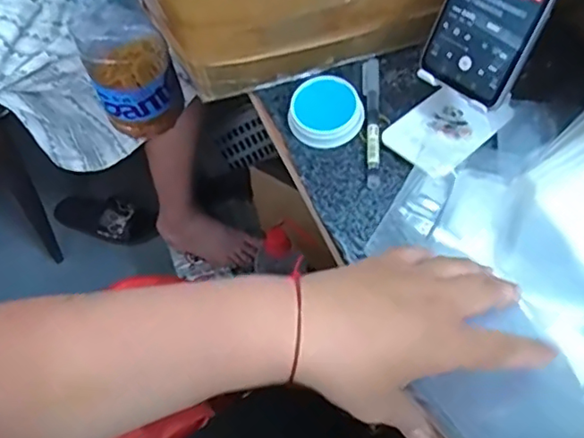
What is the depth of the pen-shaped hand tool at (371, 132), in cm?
51.2
